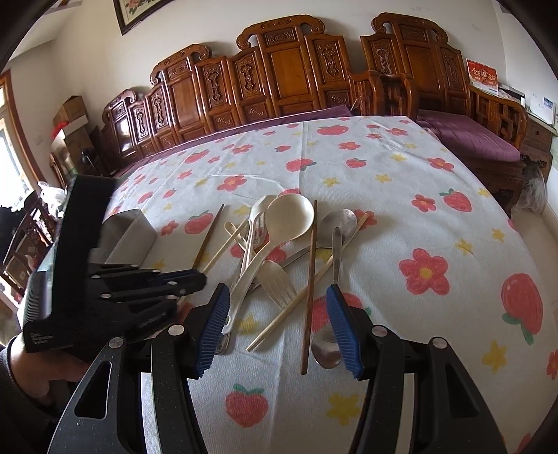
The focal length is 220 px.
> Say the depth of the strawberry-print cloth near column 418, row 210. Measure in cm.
Roughly 22.7 cm.
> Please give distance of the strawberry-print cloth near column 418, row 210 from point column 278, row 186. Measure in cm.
Around 20.8 cm, point to point.
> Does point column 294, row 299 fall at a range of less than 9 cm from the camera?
no
